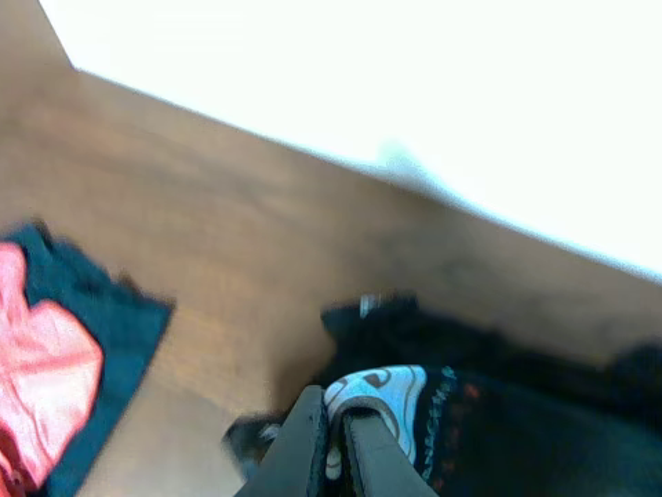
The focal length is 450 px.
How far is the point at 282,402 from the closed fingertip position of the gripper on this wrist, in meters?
0.410

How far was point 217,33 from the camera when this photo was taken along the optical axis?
0.511 metres

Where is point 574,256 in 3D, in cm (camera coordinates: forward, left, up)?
(59.0, -32.3, -1.0)

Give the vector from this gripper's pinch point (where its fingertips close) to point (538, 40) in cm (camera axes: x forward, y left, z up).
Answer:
(28.8, -18.0, 21.4)

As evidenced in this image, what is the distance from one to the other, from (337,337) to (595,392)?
306 mm

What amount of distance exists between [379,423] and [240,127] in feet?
2.000

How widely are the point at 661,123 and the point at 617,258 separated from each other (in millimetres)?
239

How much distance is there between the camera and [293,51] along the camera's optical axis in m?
0.495

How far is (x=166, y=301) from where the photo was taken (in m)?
0.516

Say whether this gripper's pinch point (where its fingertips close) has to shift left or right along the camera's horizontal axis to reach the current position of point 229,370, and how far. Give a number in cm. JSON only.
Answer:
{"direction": "left", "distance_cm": 11.1}

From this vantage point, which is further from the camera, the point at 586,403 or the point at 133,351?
the point at 586,403

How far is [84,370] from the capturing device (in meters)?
0.433

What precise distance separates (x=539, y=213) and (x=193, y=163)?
1.501 ft

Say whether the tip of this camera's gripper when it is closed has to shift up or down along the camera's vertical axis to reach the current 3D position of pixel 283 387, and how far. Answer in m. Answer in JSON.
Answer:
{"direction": "down", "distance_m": 0.117}

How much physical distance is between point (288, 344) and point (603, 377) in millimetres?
372

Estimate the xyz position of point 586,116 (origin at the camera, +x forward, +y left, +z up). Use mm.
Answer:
(428, -247, 127)

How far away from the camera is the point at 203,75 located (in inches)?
22.83

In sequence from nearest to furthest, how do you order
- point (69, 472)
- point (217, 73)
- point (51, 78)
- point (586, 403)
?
point (69, 472) < point (586, 403) < point (217, 73) < point (51, 78)

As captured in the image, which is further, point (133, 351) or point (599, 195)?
point (599, 195)

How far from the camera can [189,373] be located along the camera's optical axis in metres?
0.484

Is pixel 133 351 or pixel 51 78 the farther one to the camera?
pixel 51 78

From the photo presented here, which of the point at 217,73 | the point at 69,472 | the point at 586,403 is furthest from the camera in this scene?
the point at 217,73

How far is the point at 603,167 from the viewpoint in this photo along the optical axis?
1.550ft

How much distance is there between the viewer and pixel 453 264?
569 mm

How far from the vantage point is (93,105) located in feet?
2.055

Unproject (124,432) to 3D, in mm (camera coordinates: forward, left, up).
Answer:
(453, 210, -187)

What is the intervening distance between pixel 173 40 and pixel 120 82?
0.154 metres
